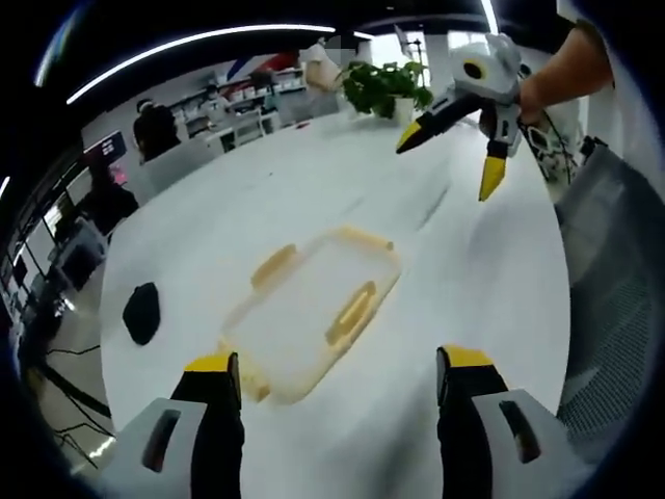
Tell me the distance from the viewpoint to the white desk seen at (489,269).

Approximately 19.5 centimeters

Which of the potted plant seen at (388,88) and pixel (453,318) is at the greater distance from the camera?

The potted plant seen at (388,88)

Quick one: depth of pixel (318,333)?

Approximately 17.8 centimeters

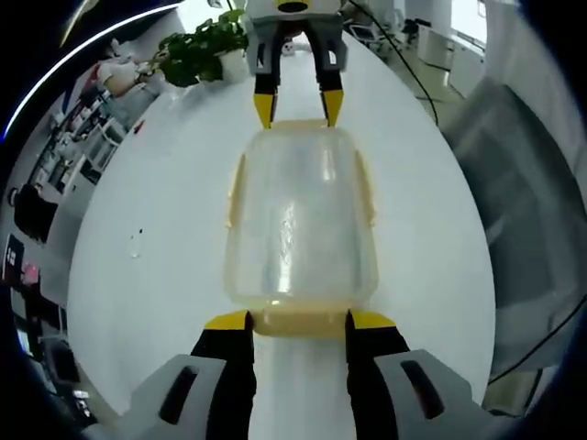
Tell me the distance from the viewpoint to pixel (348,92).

Approximately 36.3 centimeters

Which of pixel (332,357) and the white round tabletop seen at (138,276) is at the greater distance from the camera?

The white round tabletop seen at (138,276)

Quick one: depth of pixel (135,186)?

Approximately 36.7 centimeters

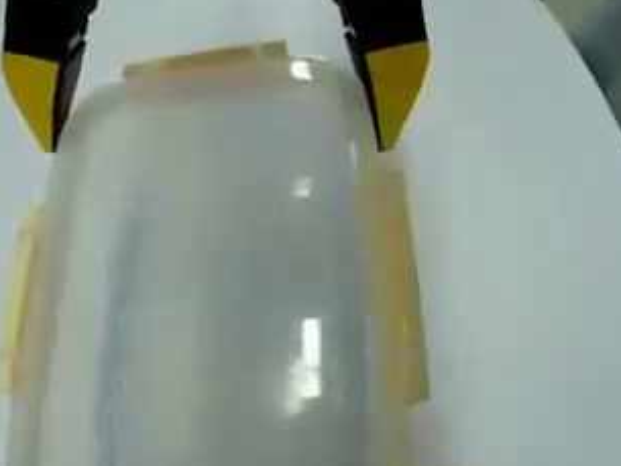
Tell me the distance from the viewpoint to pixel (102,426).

Approximately 12.8 centimeters

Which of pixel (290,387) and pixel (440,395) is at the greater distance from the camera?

Pixel (440,395)

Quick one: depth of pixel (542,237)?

Approximately 19.3 centimeters

